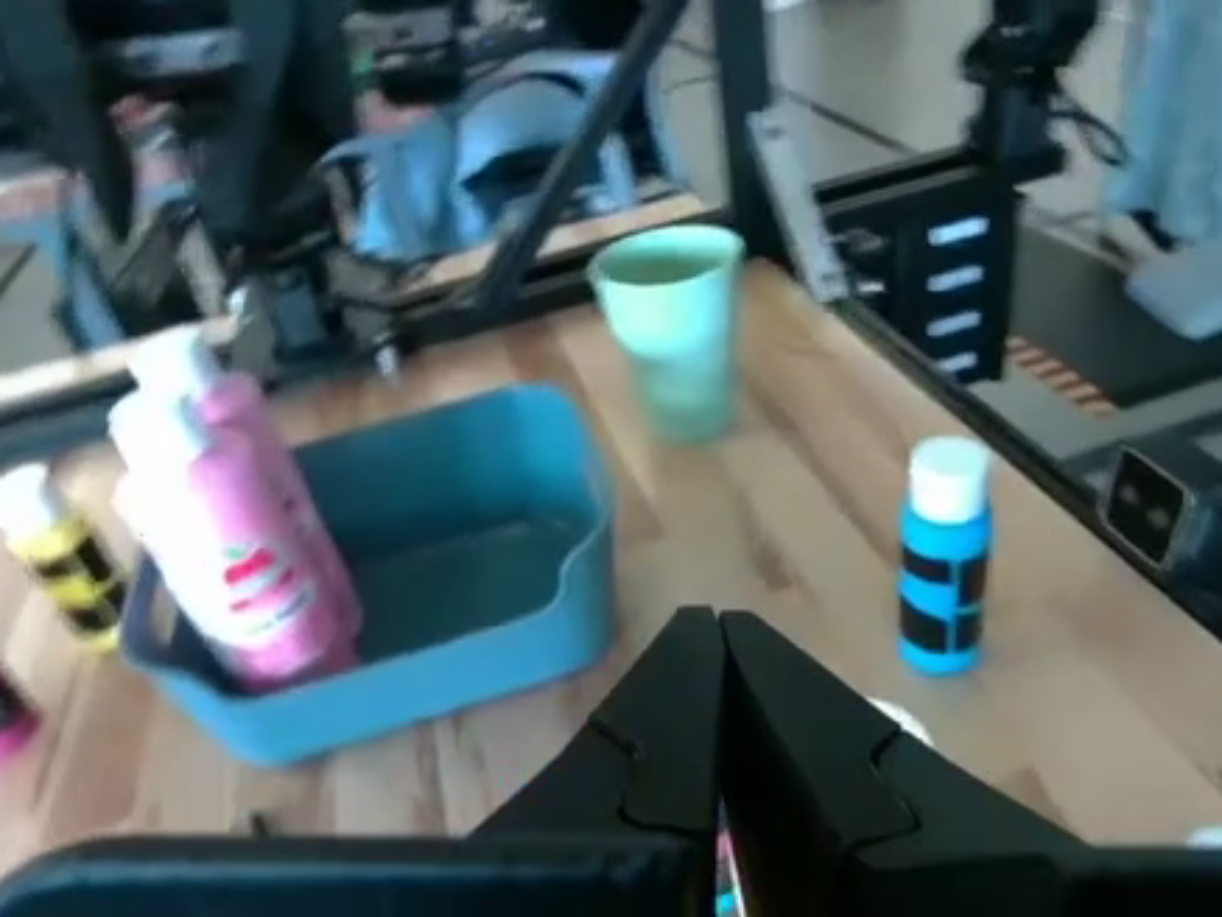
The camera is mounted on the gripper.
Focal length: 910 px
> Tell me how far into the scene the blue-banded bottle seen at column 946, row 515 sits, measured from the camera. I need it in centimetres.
32.8 cm
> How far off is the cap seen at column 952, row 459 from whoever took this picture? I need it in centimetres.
32.4 cm
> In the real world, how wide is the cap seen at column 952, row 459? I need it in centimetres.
2.6 cm
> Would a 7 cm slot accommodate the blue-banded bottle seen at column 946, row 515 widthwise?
Yep
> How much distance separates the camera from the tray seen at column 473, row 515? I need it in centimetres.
48.5 cm
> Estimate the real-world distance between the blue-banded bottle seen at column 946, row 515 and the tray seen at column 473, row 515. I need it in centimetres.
25.4 cm
